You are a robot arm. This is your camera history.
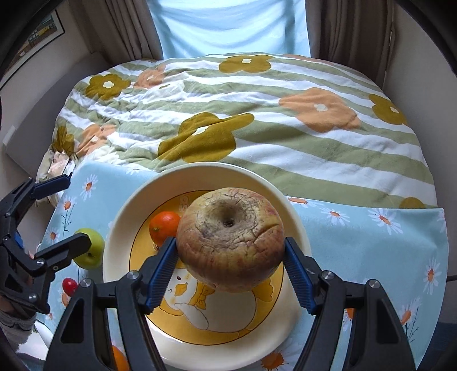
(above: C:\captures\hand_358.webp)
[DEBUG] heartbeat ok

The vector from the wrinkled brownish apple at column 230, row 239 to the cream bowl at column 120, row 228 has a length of 0.143 meters.
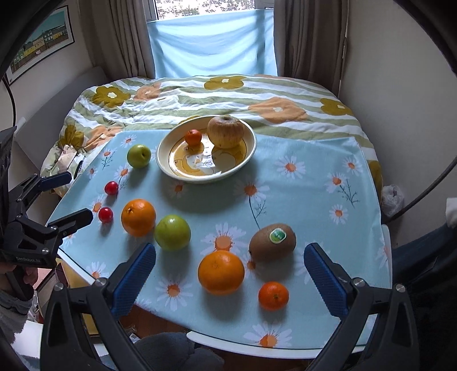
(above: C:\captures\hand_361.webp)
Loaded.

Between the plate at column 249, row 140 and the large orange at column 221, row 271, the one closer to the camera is the large orange.
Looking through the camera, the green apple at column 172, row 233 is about 0.217 meters away.
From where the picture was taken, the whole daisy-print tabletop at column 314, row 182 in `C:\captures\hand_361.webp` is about 0.301 meters away.
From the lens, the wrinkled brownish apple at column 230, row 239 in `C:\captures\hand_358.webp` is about 0.090 meters away.
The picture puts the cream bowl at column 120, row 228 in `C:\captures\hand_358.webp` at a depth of 0.165 meters.
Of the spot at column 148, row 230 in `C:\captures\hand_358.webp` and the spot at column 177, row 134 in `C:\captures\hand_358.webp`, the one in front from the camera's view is the spot at column 148, row 230 in `C:\captures\hand_358.webp`.
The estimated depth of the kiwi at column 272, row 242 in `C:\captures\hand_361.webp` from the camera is 0.211 meters.
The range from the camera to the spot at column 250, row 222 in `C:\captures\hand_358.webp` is 0.097 meters.
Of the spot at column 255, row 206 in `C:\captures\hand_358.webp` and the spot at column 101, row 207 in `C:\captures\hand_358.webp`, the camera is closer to the spot at column 255, row 206 in `C:\captures\hand_358.webp`.
